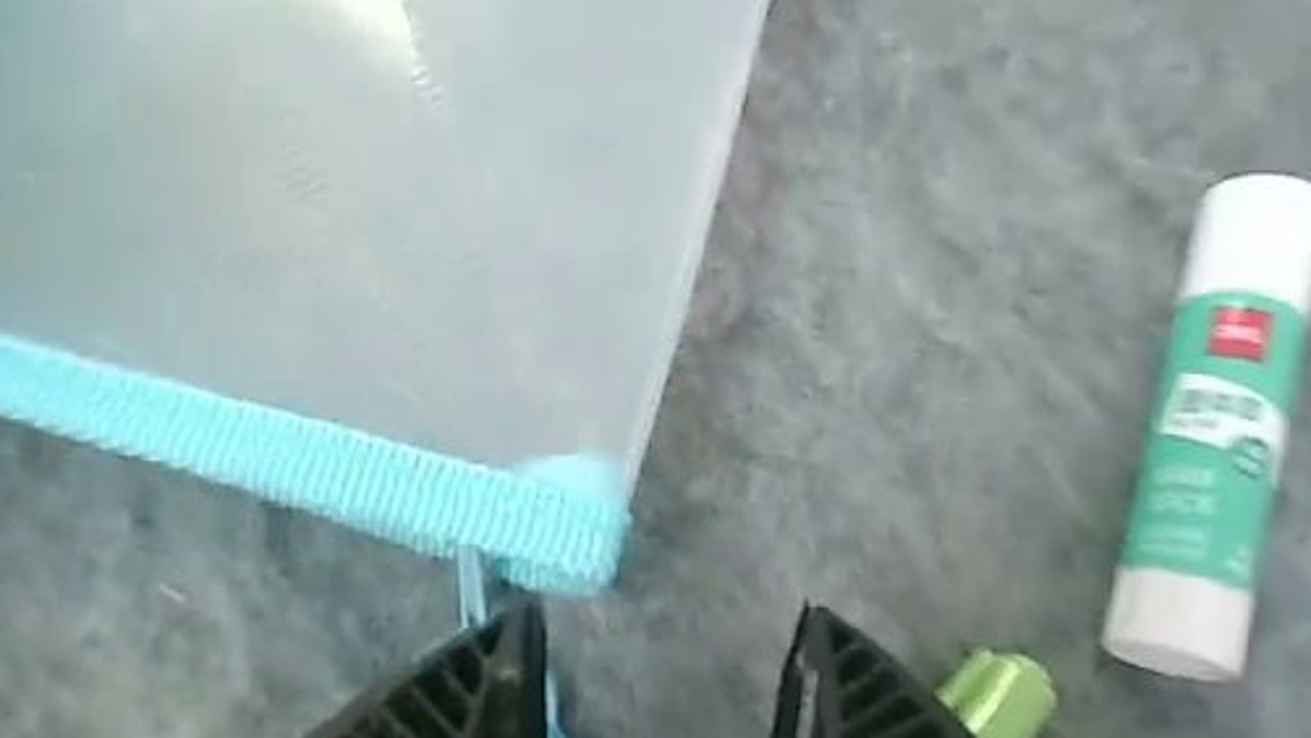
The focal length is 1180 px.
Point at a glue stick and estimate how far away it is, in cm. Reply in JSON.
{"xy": [1210, 430], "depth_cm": 18.4}
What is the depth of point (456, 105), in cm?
19.5
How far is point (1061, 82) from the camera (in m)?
0.21
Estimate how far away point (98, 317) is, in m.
0.18
